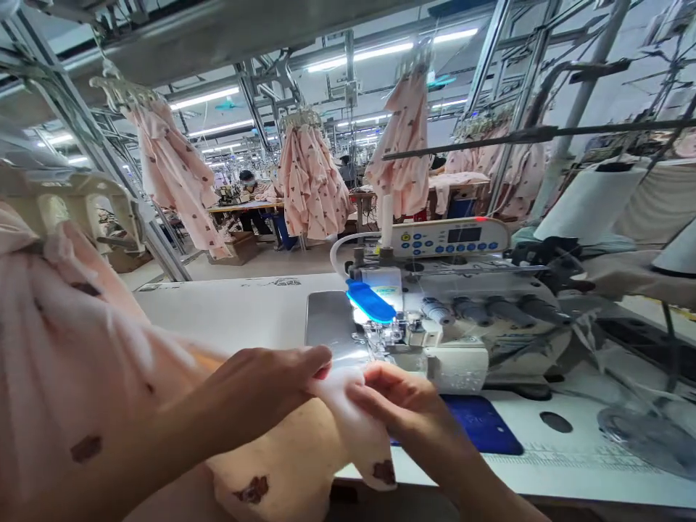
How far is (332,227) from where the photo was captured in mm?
2098

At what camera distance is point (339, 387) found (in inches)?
7.72

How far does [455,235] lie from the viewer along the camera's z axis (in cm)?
35.2

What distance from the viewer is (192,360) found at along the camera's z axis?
197mm

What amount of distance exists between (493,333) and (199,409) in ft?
1.101

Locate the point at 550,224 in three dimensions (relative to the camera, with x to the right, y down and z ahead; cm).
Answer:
(37.1, -9.4, 54.8)

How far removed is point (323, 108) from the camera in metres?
2.688

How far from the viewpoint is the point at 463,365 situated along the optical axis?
0.330 meters

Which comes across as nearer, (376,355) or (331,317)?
(376,355)

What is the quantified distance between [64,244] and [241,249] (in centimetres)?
207.9

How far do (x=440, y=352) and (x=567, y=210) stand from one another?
42.8cm

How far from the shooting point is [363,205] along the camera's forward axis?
239.2cm

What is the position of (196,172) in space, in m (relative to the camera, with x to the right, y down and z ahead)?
(-0.818, -0.652, 1.063)

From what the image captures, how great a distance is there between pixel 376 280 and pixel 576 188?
1.468 feet

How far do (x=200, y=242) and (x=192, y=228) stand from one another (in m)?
0.138

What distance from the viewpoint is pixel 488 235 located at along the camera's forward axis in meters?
0.357

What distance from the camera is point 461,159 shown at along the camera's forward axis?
2.636m

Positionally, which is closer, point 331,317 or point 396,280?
point 396,280

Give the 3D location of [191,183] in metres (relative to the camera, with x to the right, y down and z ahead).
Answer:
(-0.823, -0.553, 1.032)

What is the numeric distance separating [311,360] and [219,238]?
4.767 ft
